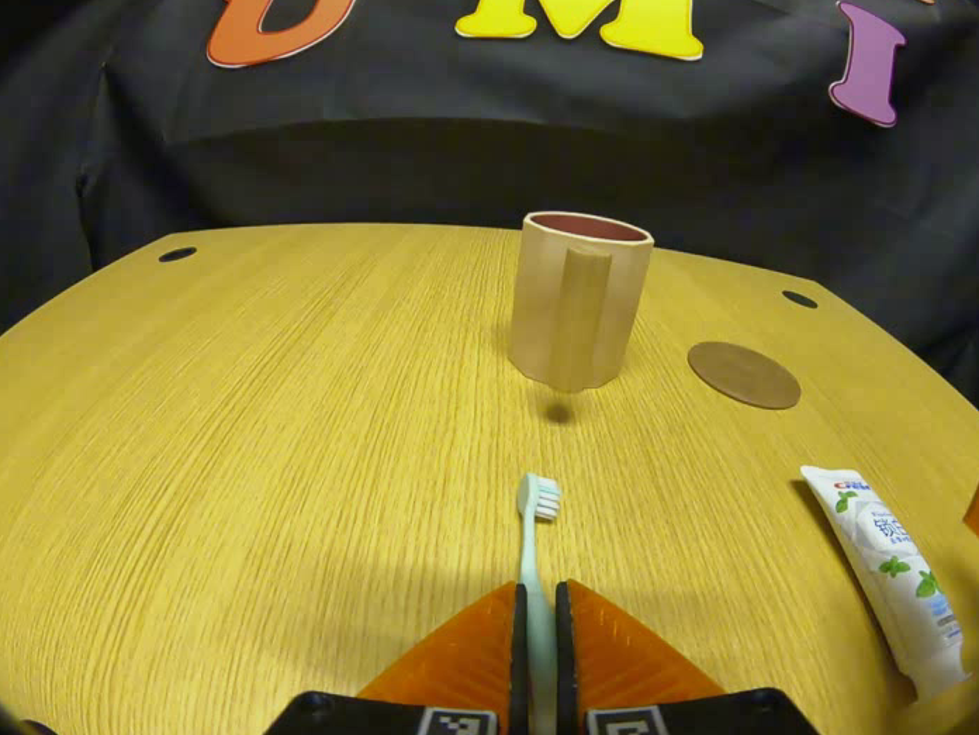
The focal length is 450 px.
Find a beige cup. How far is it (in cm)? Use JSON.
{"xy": [580, 302], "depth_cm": 18.5}
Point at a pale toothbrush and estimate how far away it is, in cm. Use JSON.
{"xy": [542, 631], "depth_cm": 12.4}
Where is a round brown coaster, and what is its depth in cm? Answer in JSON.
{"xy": [743, 375], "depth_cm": 30.3}
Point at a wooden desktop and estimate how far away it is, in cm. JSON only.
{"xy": [211, 456], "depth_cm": 17.2}
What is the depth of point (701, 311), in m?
0.397
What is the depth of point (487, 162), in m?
0.494
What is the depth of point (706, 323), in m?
0.376
